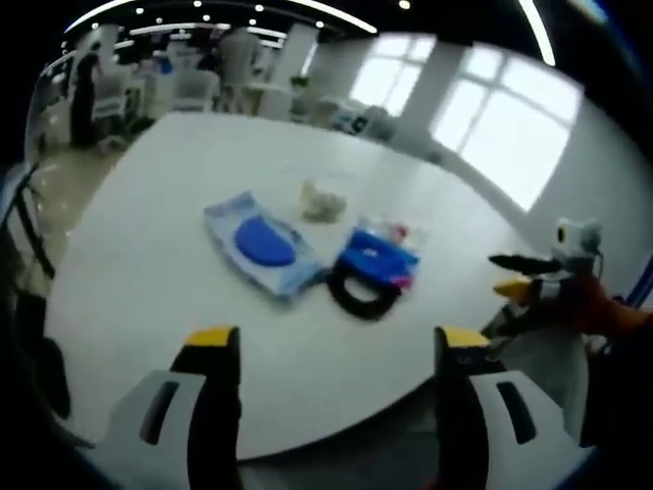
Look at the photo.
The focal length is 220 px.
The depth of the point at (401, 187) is 31.3 in.
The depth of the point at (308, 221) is 16.4 in.
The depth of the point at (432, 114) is 95.0 in.
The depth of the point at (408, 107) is 106.4 in.
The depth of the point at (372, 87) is 129.3 in.
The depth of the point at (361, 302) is 11.8 in.
